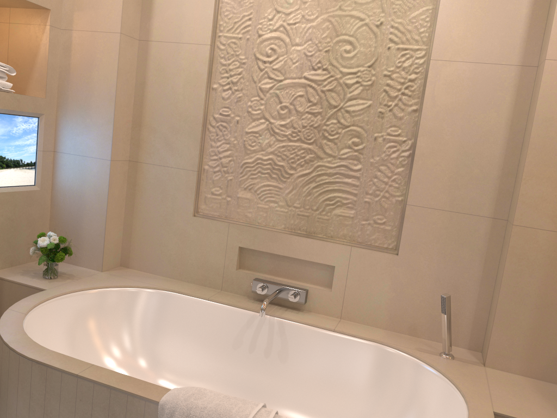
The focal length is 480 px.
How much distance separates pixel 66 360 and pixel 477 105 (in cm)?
187

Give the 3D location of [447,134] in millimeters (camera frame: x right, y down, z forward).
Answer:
(738, -326, 2100)

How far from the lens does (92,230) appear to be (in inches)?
102

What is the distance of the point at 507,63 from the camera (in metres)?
2.00

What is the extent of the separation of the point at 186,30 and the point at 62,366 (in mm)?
1693

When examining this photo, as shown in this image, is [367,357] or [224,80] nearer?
[367,357]

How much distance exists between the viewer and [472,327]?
2140 mm

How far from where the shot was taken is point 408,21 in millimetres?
2136

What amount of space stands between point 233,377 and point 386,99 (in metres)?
1.46

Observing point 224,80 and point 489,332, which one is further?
point 224,80

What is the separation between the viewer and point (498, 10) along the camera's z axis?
1994mm

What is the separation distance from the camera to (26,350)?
64.7 inches

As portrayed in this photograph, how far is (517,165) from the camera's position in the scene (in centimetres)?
202

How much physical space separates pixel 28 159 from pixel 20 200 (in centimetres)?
21

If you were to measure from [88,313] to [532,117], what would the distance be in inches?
83.9

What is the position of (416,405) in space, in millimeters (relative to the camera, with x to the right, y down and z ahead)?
(556, 791, 1945)

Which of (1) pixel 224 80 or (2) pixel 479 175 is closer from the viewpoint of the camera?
(2) pixel 479 175

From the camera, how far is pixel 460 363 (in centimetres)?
200

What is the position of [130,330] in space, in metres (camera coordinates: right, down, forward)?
(-0.73, 0.60, 2.40)

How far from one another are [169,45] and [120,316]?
1.40m

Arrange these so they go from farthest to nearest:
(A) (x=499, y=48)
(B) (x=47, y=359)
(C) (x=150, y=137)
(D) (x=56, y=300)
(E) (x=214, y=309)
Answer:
(C) (x=150, y=137) → (E) (x=214, y=309) → (D) (x=56, y=300) → (A) (x=499, y=48) → (B) (x=47, y=359)

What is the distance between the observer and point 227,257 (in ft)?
8.21

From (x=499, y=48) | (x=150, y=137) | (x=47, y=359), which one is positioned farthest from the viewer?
(x=150, y=137)
